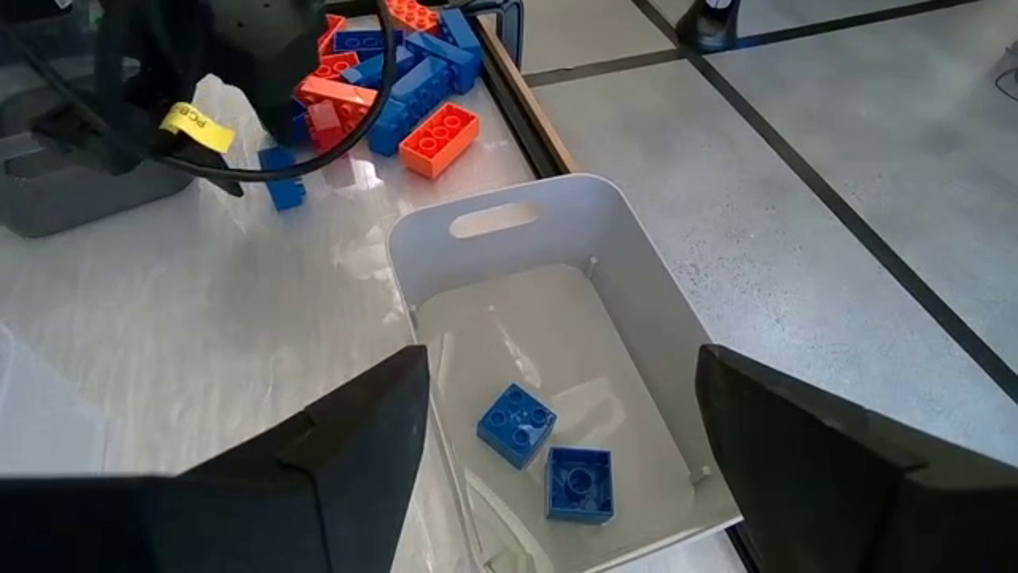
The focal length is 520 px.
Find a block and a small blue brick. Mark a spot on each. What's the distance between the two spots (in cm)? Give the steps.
Block: pixel (578, 479), depth ≈ 26.5 cm
Small blue brick: pixel (517, 422), depth ≈ 27.9 cm
Gap across the image ≈ 4.0 cm
Depth gap = 27.9 − 26.5 = 1.4 cm
Distance = √(gap across the image² + depth gap²) = √(4.0² + 1.4²) = 4.2 cm
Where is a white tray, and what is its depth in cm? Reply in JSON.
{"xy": [543, 295], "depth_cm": 34.6}
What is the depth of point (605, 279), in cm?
33.3
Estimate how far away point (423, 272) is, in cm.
31.9
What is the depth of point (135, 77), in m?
0.267
